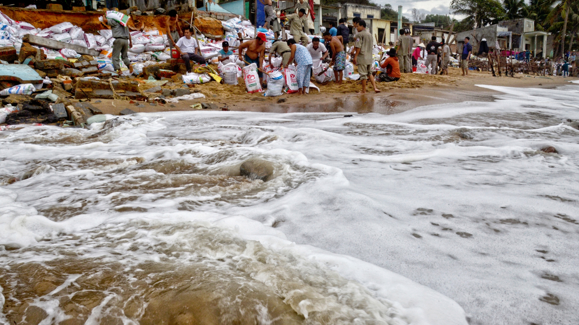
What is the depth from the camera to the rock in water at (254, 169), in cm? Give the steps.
Edges: (240, 165), (272, 173)
Real span across the line of sight ≈ 24.9 cm
Apparent span = √((272 − 240)² + (173 − 165)²) = 33 px
Focal length ≈ 400 px
Distance from the camera = focal length × real span / apparent span = 400 × 24.9 / 33 = 301.8 cm
